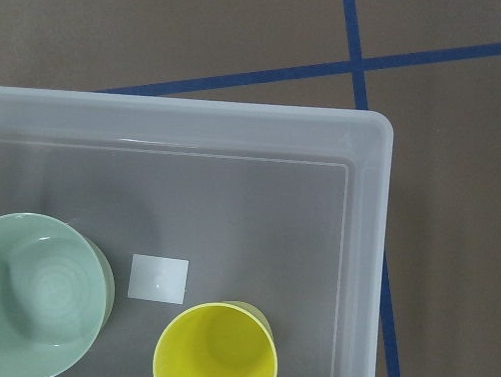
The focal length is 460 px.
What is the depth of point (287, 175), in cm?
37.6
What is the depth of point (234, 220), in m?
0.375
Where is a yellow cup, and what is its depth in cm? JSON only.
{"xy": [215, 363], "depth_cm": 35.8}
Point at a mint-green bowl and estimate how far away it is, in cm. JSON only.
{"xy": [44, 278], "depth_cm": 37.3}
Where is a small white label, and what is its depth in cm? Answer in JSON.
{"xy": [158, 278], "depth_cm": 37.4}
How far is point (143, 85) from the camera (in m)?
0.385
